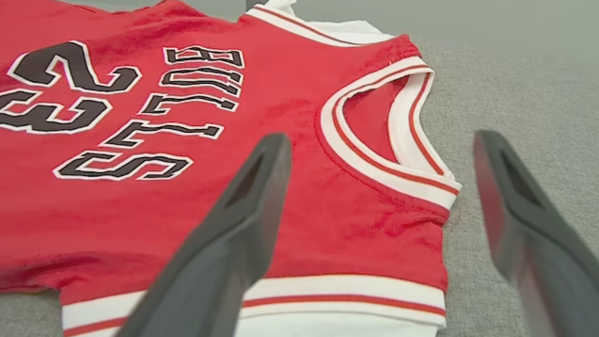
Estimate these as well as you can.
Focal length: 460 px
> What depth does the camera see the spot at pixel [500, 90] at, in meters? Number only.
0.363
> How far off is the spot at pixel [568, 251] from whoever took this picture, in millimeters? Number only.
71
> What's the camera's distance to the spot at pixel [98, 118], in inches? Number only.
11.6
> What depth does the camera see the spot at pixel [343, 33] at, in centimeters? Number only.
40.7
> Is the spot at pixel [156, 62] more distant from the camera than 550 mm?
No
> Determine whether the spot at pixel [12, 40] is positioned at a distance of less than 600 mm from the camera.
Yes
